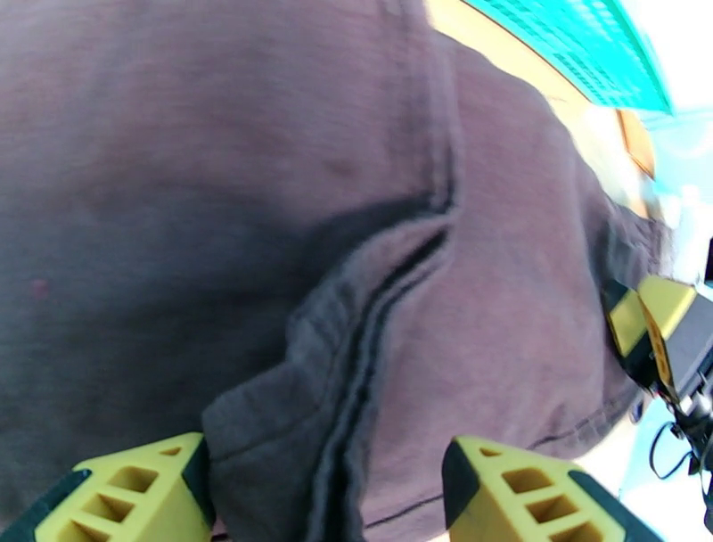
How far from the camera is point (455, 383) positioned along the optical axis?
14.6 cm

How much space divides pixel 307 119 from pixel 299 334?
0.226 feet

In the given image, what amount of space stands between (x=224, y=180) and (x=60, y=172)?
54 mm

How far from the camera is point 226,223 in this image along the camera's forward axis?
0.106m

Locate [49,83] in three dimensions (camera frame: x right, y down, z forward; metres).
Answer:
(-0.095, -0.063, 0.081)

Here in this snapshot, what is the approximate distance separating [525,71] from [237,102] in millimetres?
228

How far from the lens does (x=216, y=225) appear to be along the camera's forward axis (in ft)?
0.344

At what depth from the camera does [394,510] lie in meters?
0.134

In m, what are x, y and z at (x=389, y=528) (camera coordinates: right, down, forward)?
(0.024, 0.113, 0.136)

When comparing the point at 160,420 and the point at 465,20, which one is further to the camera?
the point at 465,20

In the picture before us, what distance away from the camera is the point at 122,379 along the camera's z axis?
0.302ft

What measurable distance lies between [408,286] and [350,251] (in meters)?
0.025

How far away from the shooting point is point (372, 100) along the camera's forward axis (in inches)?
4.94

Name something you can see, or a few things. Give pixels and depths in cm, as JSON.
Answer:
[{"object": "trousers", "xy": [267, 179], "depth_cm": 11.1}]

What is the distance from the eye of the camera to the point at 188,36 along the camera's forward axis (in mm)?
99

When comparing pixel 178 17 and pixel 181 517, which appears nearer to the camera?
pixel 181 517

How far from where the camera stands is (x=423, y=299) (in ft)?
0.443
